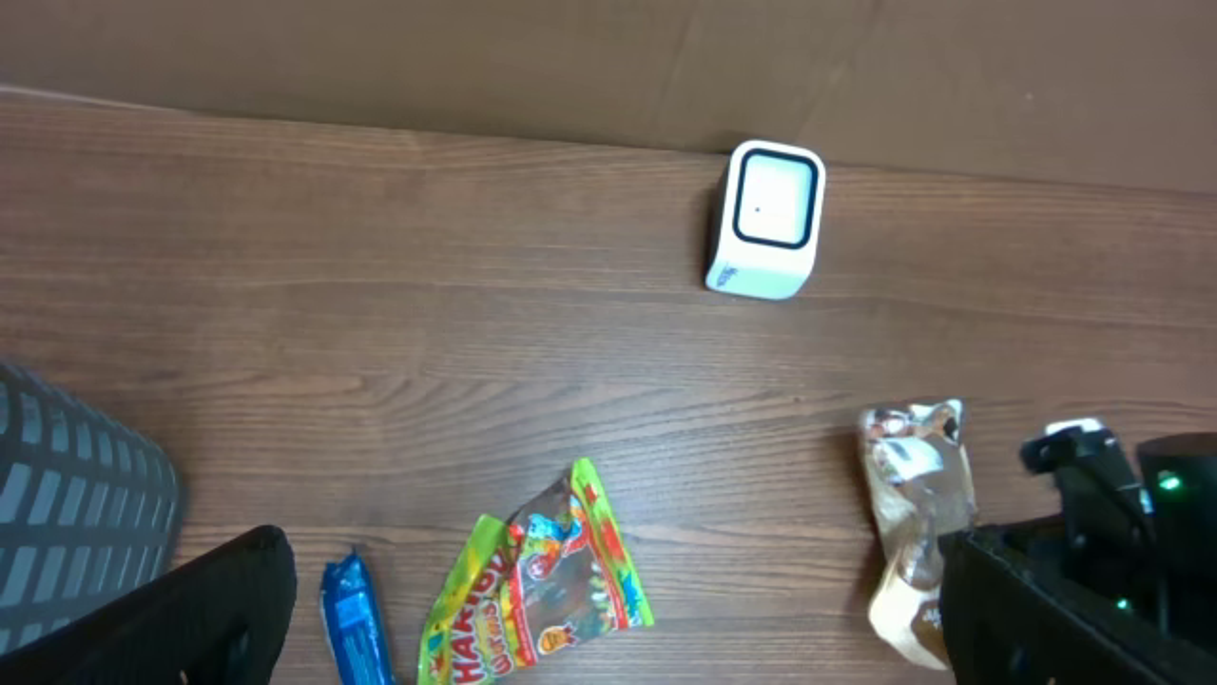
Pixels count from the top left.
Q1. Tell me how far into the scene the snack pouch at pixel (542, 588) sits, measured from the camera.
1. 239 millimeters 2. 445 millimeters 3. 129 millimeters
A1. 2.

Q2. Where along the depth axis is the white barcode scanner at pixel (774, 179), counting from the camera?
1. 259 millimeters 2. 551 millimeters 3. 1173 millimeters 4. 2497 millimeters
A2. 2.

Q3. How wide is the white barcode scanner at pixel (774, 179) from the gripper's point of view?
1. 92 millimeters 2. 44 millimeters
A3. 1.

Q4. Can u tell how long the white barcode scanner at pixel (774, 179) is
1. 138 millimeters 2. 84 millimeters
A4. 1.

